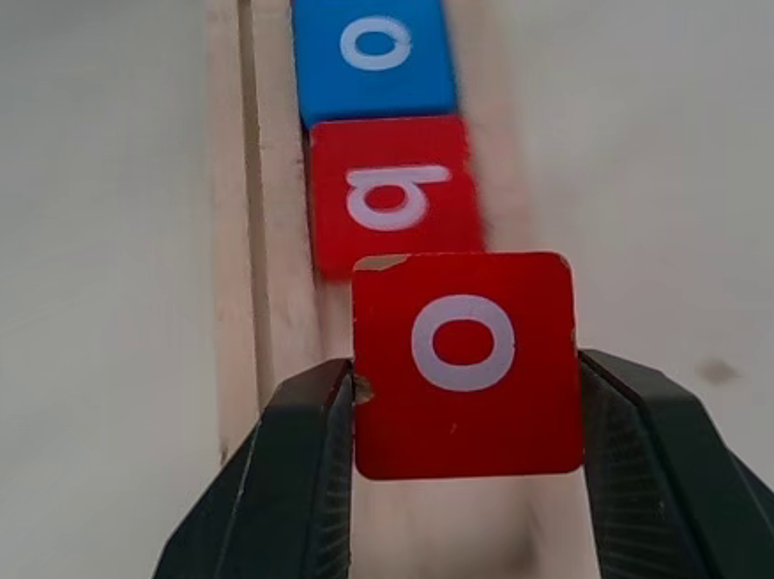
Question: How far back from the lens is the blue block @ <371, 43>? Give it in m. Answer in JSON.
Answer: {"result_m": 0.133}

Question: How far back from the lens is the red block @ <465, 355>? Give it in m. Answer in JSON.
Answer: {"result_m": 0.096}

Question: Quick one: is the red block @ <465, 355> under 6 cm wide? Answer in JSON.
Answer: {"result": true}

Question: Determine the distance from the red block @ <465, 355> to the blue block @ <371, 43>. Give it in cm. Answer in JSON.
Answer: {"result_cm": 7.1}

